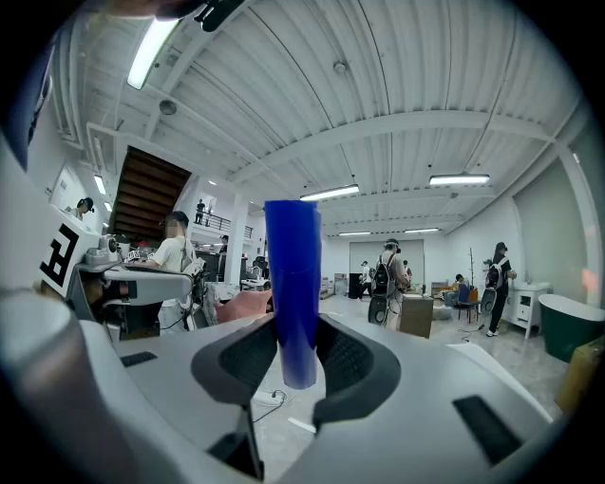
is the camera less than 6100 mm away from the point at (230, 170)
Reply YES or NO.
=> YES
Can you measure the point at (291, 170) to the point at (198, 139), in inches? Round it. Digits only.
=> 65
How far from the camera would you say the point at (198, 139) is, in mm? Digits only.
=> 1647
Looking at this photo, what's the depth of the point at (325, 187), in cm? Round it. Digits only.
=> 302
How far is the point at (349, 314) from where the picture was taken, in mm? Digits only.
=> 3318
